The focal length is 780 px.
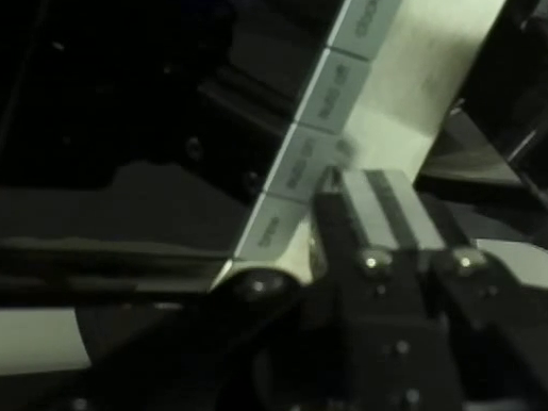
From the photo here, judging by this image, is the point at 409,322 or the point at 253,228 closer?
the point at 409,322

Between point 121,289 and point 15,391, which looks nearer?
point 121,289

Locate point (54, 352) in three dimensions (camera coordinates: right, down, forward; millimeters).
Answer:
(-144, 96, 513)

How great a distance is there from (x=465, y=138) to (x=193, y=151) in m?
0.107

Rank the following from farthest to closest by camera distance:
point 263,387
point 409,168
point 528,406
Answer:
point 409,168, point 263,387, point 528,406

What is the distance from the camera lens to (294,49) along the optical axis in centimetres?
14.2

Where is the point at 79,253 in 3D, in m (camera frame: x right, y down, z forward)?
(-0.036, 0.009, 0.143)

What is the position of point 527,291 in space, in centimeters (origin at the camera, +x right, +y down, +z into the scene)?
(4.0, 1.3, 12.8)

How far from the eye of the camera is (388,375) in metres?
0.097

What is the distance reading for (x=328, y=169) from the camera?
16.1 centimetres

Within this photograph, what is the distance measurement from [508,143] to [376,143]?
0.042 metres

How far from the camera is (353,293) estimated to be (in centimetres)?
12.3

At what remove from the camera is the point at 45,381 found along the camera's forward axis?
50.9 centimetres

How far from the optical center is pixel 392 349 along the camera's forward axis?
10.2cm

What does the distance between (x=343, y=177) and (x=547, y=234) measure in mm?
155

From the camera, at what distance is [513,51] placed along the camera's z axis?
19.3 centimetres

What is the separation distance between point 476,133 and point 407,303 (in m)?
0.112

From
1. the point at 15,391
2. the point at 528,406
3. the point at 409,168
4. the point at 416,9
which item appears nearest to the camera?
the point at 528,406

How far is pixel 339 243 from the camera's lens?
0.464 feet

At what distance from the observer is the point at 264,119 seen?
147 millimetres

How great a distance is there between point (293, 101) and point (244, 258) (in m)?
0.035

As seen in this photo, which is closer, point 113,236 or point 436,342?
point 436,342
